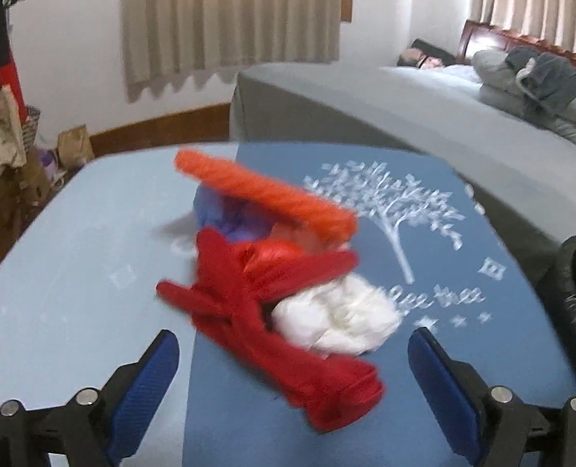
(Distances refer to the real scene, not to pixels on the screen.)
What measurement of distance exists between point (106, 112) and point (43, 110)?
0.450 m

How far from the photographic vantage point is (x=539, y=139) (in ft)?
2.760

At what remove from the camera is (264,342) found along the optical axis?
0.538ft

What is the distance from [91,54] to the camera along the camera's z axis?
139.1 centimetres

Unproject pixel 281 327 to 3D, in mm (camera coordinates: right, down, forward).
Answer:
(-4, 54, 174)

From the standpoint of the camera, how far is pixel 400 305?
22.5 centimetres

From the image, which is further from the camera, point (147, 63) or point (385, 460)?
point (147, 63)

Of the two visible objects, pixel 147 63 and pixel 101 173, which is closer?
pixel 101 173

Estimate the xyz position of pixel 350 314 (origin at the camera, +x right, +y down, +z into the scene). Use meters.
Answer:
(0.038, 0.050, 0.185)

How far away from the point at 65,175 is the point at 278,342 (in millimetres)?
2023

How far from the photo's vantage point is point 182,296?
20.7 centimetres

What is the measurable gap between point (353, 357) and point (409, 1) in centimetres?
322.1

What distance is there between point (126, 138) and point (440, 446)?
216.7cm

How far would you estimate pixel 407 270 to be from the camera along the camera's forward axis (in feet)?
0.838

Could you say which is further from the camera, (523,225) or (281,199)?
(523,225)

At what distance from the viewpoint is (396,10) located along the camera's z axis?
86.04 inches

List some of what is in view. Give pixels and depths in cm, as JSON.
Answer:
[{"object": "orange packet", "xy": [268, 199], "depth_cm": 21.5}, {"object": "blue-clothed table", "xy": [65, 305], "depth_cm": 21.3}, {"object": "crumpled red wrapper", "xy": [273, 256], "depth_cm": 19.4}]

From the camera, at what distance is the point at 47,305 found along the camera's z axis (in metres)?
0.210
